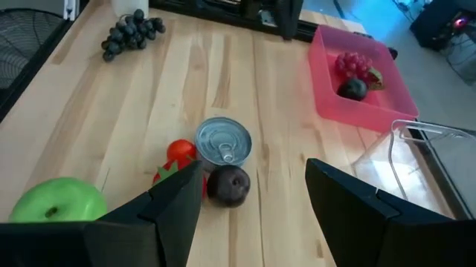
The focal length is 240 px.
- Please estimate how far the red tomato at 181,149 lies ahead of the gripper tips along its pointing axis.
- 0.208 metres.
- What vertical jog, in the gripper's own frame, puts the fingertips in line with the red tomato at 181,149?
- Down by 0.085 metres.
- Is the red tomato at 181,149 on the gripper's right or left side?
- Left.
